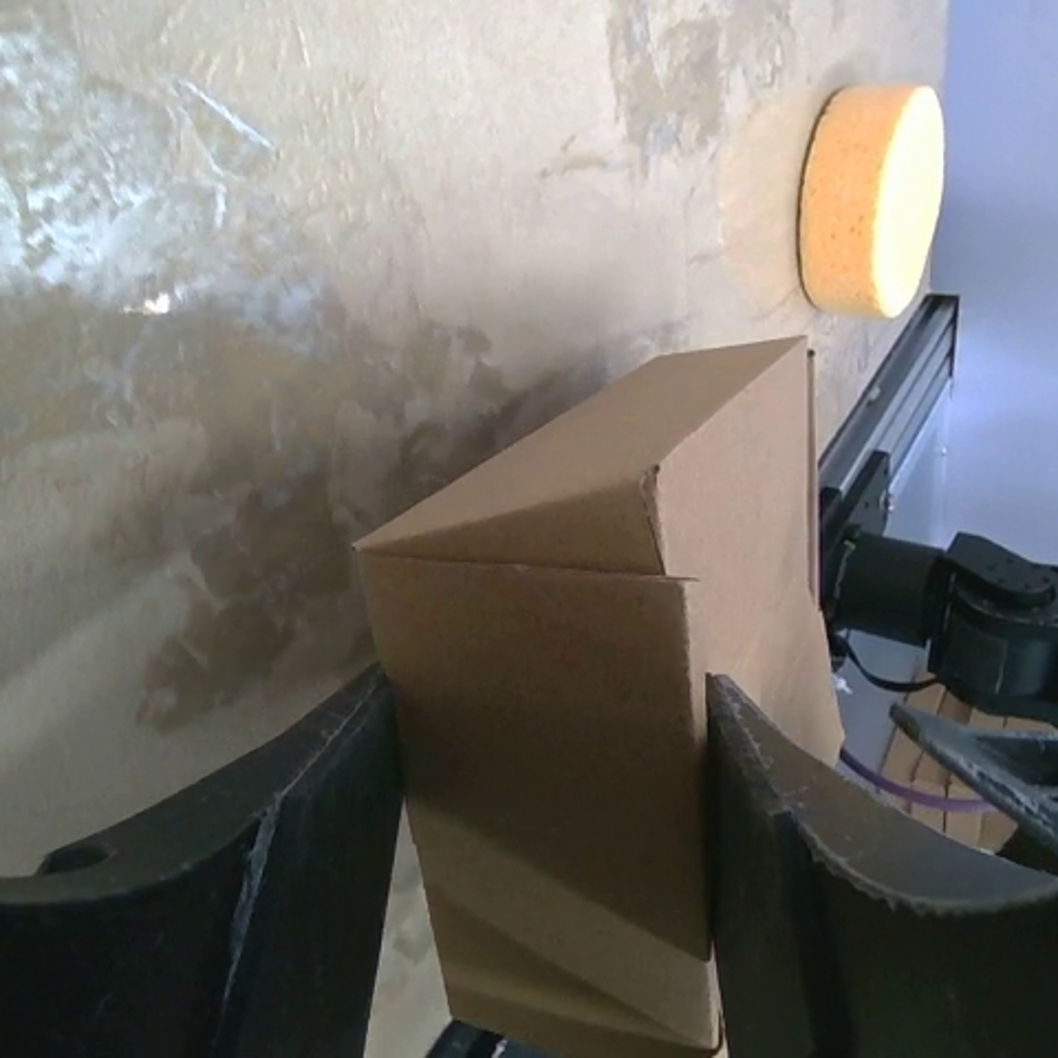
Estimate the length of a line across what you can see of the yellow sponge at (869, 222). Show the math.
Actual size ~ 10.2 cm
Edge pixels: (864, 313), (878, 84)
Size in the image = sqrt((878 - 864)**2 + (313 - 84)**2) = 229 px
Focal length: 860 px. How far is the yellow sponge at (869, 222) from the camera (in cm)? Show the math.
Distance from the camera = focal length * actual size / size in the image = 860 * 10.2 / 229 = 38.3 cm
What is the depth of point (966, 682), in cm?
48.3
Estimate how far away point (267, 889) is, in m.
0.07
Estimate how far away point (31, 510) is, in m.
0.15
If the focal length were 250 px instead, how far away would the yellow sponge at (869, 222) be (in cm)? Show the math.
Distance from the camera = focal length * actual size / size in the image = 250 * 10.2 / 229 = 11.1 cm
